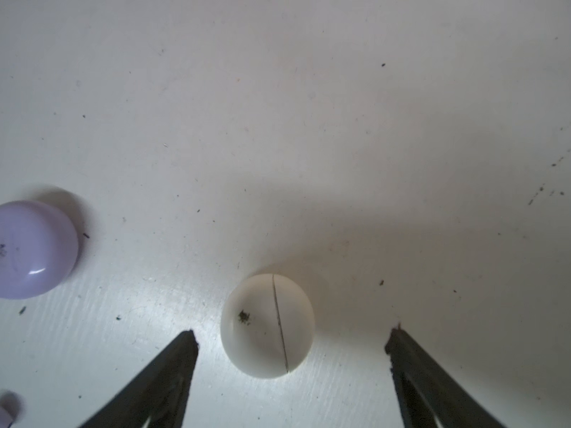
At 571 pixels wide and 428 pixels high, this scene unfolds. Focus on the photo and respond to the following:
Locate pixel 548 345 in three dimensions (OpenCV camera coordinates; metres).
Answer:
(0.154, 0.072, 0.138)

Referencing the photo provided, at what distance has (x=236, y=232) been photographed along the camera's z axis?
14.3cm

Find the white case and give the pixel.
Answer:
(267, 325)

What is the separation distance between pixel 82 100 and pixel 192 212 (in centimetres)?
9.2

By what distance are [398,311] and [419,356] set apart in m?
0.067

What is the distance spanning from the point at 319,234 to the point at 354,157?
0.048m

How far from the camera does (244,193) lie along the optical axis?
0.469 feet

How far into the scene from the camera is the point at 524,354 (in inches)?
5.43

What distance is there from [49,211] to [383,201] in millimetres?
185

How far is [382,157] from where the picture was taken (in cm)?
14.2

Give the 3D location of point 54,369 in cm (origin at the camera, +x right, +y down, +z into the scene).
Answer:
(-13.1, 8.3, 14.3)

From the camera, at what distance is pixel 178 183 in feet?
0.472

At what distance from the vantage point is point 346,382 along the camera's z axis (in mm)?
140

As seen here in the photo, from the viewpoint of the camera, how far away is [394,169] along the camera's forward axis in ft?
0.465

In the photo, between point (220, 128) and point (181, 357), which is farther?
point (220, 128)

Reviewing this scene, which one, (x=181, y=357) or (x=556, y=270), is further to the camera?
(x=556, y=270)

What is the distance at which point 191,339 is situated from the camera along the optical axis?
0.094 m

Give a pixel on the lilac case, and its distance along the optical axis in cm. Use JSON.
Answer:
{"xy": [22, 250], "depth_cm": 12.4}
